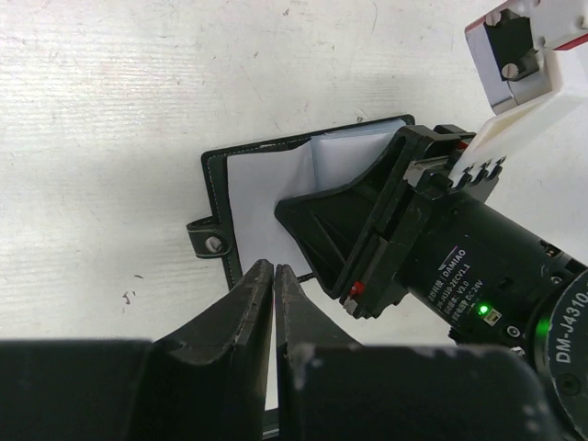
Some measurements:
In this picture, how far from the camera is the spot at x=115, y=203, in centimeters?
Close to 24.3 cm.

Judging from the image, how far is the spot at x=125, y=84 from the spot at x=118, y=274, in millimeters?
Roughly 117 mm in a straight line.

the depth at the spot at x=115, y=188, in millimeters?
241 mm.

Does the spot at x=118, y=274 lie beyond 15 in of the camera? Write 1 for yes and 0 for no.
0

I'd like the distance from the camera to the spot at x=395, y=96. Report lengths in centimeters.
About 29.5 cm from the camera.

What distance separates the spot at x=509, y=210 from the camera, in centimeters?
About 35.7 cm.

